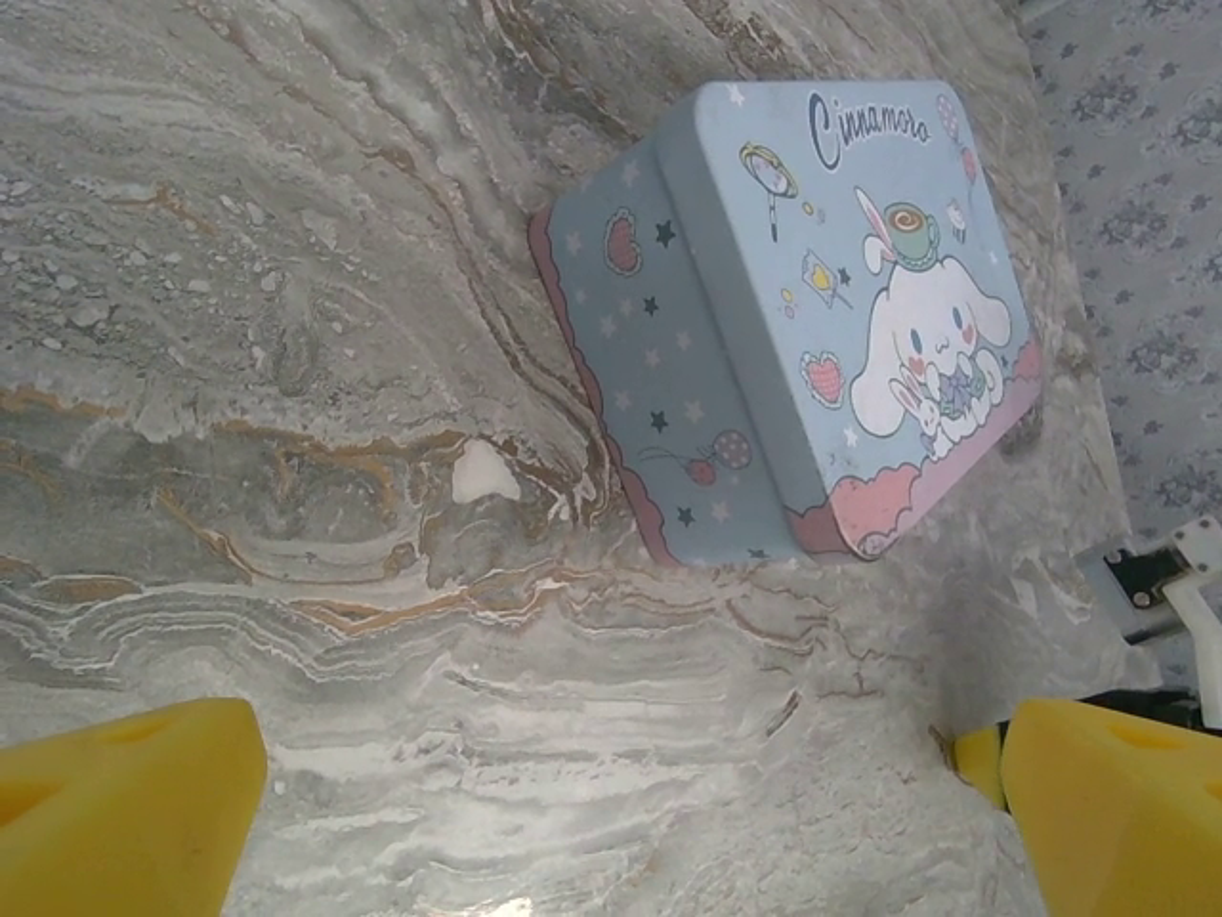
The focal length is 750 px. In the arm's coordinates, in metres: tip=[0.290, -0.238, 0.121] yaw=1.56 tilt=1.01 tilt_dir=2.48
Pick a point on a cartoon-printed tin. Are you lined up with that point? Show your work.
Cartoon-printed tin: at (783, 287)
Going straight down, the gripper lands at: (297, 707)
Error right in the picture ≈ 0.079 m
Error up in the picture ≈ 0.101 m
Picture right, in the arm's axes = (cos(yaw), sin(yaw)) = (cos(1.56), sin(1.56)) = (0.011, 1.000)
Picture up, in the arm's axes = (-sin(yaw), cos(yaw)) = (-1.000, 0.011)
Move = error right × picture right + error up × picture up = 0.079 × (0.011, 1.000) + 0.101 × (-1.000, 0.011) = (-0.100, 0.080) m
New position = tip + move = (0.290, -0.238) + (-0.100, 0.080) = (0.190, -0.158) m
Distance to move = √((-0.100)² + 0.080²) = 0.128 m
Lined up (within 0.02 m)? 0.128 ≥ 0.02, so no
